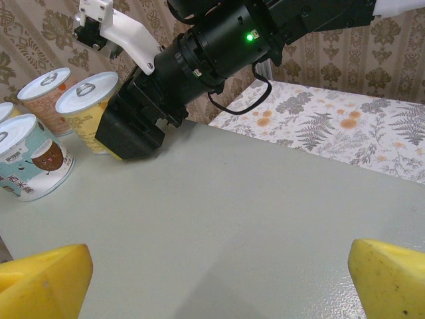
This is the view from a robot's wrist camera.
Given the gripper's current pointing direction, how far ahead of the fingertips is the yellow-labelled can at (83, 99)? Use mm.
201
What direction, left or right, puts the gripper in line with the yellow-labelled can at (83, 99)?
left
